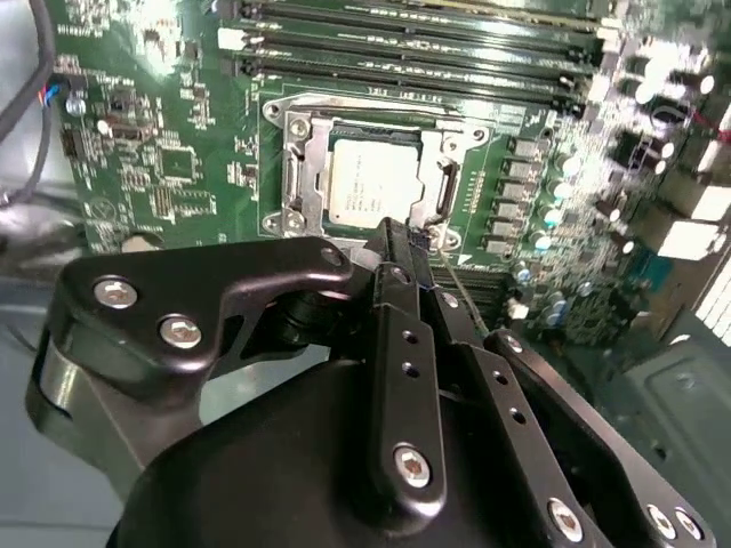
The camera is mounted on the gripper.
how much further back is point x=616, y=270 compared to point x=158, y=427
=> approx. 0.181 m
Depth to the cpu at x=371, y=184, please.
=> approx. 0.213 m
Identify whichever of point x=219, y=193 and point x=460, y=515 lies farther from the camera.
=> point x=219, y=193
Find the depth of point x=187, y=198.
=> approx. 0.224 m
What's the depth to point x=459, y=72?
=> approx. 0.193 m
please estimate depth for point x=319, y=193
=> approx. 0.215 m
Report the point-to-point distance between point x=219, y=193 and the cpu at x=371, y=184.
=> approx. 0.075 m
